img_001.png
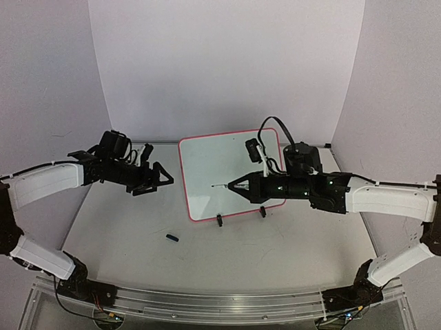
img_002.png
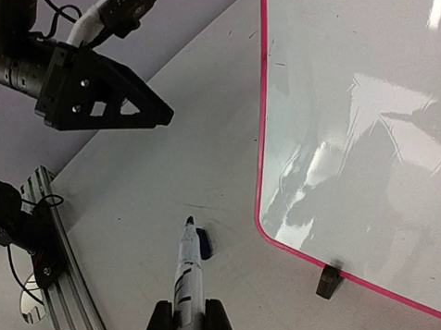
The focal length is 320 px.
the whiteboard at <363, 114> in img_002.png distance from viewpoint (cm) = 22.5
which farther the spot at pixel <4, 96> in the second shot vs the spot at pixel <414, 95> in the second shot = spot at pixel <4, 96> in the second shot
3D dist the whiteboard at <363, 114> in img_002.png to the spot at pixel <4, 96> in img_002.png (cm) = 62.2
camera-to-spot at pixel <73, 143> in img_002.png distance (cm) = 66.2
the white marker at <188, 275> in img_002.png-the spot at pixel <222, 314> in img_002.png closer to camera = spot at pixel <222, 314> in img_002.png
